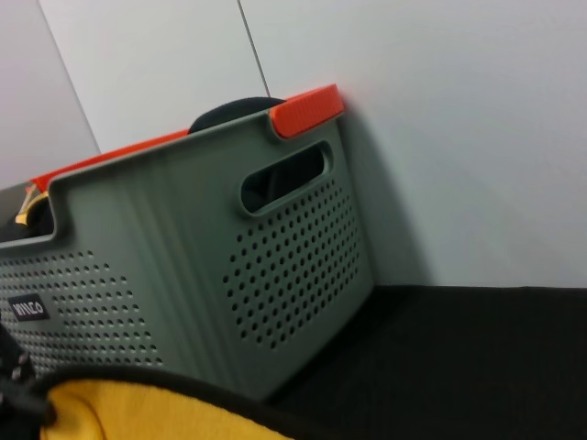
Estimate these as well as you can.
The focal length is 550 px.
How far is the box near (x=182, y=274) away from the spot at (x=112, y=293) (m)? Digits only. 0.057
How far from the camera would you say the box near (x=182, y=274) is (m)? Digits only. 0.363
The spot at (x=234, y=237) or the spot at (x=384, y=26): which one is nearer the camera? spot at (x=234, y=237)
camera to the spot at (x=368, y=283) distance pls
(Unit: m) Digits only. 0.529
